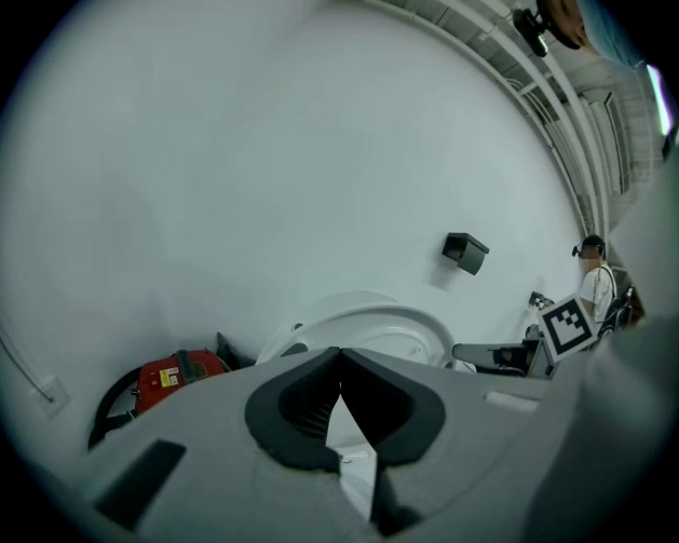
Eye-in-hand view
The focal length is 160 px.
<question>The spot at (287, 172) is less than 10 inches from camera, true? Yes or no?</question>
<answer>No</answer>
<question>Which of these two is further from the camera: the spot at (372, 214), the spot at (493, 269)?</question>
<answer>The spot at (493, 269) lies farther out.</answer>
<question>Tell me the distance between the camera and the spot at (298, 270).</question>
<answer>I'd say 22.6 inches.</answer>
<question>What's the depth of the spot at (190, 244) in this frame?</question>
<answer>Looks like 19.5 inches.</answer>
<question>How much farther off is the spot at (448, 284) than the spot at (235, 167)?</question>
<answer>It's 7.9 inches farther away.</answer>
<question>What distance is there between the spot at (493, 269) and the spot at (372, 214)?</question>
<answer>approx 30.5 inches</answer>
